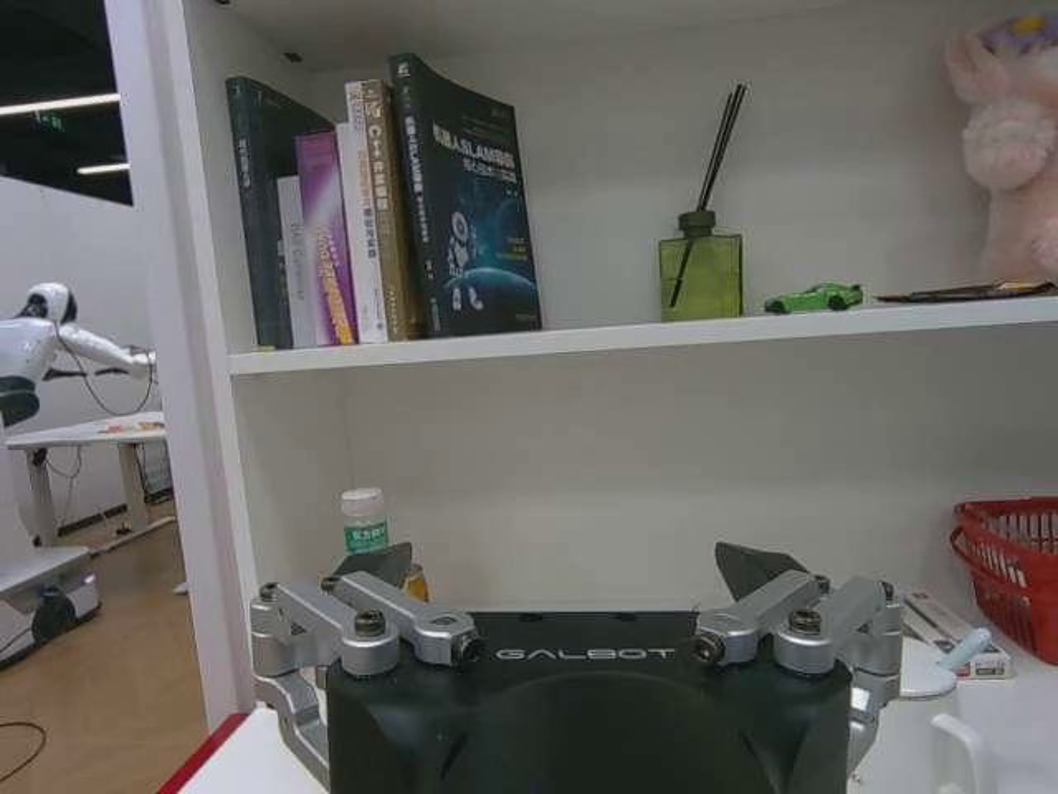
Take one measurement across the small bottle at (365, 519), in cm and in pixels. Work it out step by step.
Actual size ~ 3.7 cm
Edge pixels: (346, 522), (385, 517)
Size in pixels = sqrt((385 - 346)**2 + (522 - 517)**2) = 39 px
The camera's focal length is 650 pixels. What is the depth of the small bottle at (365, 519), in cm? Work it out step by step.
Distance = focal length * actual size / size in pixels = 650 * 3.7 / 39 = 61.7 cm
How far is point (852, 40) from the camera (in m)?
0.69
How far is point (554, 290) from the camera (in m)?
0.77
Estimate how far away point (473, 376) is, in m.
0.80
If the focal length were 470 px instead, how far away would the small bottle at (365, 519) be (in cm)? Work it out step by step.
Distance = focal length * actual size / size in pixels = 470 * 3.7 / 39 = 44.6 cm
